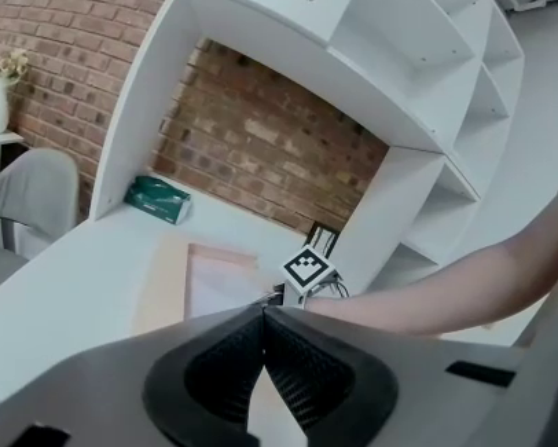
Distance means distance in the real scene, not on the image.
how far away is the spot at (301, 73) from the spot at (271, 172)
Roughly is fine. Reply in plain English.
About 33cm apart.

how far away is the spot at (223, 275) from the spot at (219, 153)
Roughly is fine. Reply in plain English.
About 40cm apart.

how far away is the spot at (254, 263) from the spot at (215, 184)
Roughly is fine. Reply in plain English.
About 32cm apart.

What depth would a depth sensor at the camera report for the spot at (301, 73)? Roughly is fine. Reply in plain English.
I'd say 45cm.

Which of these is closer to the viewer: the spot at (223, 275) or the spot at (219, 153)? Reply in plain English.
The spot at (223, 275) is nearer the lens.

